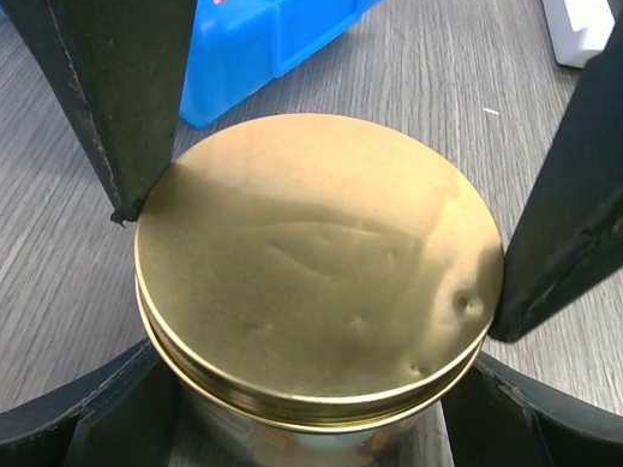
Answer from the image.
Q1. Lateral offset direction of the blue plastic tray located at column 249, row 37 relative to the TCP: left or right?
A1. left

Q2. Please say distance from gripper finger tip until the gold lid.
A2. approximately 5.6 cm

Q3. How far to go forward till I'm level with the blue plastic tray?
A3. approximately 9.9 cm

